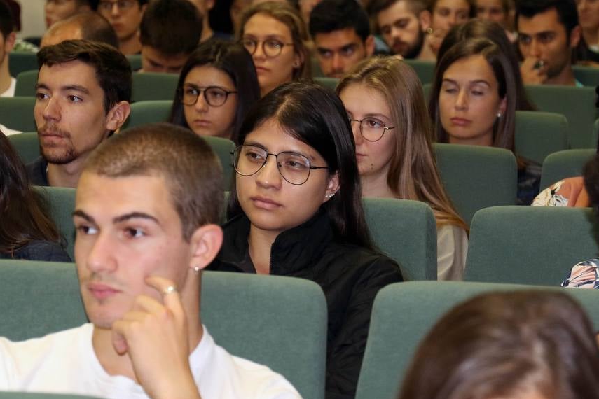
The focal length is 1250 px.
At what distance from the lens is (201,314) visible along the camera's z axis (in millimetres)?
2174

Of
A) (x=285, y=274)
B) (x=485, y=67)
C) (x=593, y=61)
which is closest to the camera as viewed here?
(x=285, y=274)

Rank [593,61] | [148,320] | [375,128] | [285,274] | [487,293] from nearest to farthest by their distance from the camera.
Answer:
1. [487,293]
2. [148,320]
3. [285,274]
4. [375,128]
5. [593,61]

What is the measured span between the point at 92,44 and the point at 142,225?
2.03m

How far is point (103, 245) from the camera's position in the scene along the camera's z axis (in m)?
1.83

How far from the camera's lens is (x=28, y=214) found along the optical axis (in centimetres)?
290

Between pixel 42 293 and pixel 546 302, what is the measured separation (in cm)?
122

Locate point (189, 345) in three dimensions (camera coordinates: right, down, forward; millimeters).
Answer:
(-163, 217, 1854)

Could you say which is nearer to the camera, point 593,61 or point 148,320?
point 148,320

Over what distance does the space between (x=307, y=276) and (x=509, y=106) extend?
1.80 metres

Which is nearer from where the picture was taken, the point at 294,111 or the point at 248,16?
the point at 294,111

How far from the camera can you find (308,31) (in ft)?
21.7

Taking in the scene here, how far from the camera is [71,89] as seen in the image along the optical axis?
12.1 ft

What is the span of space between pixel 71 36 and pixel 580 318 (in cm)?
399

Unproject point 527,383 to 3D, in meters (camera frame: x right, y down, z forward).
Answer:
(0.21, 0.17, 1.16)

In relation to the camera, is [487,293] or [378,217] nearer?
[487,293]

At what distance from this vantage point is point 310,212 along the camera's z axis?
2.76m

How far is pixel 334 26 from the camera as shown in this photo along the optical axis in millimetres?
5650

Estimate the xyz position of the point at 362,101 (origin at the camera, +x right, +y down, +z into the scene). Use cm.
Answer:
(17, -27, 345)

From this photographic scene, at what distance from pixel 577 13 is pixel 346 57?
1166 mm

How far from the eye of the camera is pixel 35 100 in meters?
4.54

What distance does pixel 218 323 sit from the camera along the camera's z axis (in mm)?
2156

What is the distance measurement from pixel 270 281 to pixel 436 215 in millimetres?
1213
